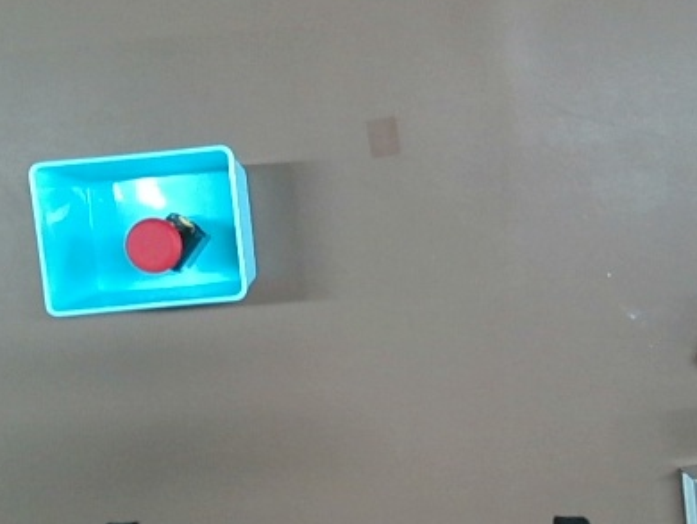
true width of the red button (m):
0.040
